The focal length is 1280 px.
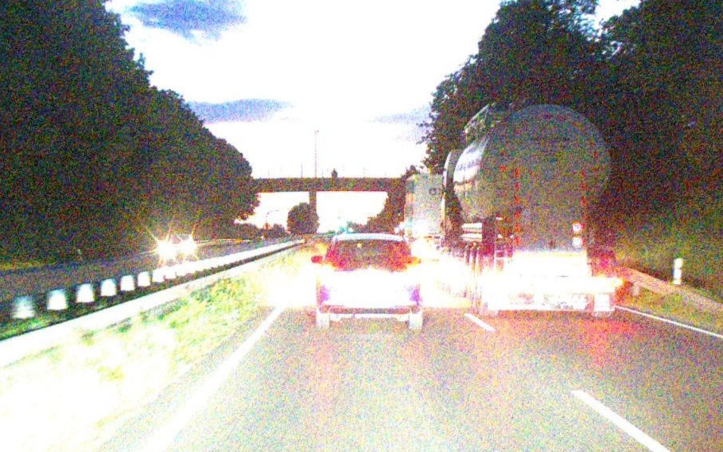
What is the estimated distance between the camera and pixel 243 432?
9714 mm

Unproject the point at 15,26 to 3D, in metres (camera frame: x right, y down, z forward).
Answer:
(-13.69, -7.50, 51.04)

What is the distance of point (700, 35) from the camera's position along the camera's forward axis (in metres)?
27.0

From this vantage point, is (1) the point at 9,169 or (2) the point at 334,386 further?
(1) the point at 9,169

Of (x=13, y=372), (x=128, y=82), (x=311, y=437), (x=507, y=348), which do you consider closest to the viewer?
(x=13, y=372)

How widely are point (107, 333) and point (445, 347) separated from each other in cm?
672

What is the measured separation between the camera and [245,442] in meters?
9.40

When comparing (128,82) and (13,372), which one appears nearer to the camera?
(13,372)

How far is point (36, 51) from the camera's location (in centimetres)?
5999

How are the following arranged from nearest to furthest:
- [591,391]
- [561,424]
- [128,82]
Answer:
[561,424]
[591,391]
[128,82]

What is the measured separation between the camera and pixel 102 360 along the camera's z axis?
10755mm

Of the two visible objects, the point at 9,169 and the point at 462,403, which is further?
the point at 9,169

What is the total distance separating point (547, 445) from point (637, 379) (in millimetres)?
4414

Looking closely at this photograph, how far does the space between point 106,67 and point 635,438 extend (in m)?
50.5

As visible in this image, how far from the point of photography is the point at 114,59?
196 ft

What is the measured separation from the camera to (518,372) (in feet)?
46.3

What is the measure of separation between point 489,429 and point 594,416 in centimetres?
120

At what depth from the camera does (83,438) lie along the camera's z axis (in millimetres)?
8906

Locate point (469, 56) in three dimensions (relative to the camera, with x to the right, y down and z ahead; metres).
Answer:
(6.54, -9.75, 77.53)

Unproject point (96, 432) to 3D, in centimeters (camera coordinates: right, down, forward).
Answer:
(-188, 139, 914)

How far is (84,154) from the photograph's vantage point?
234 feet

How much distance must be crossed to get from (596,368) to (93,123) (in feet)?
174

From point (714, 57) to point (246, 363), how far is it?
17.2m
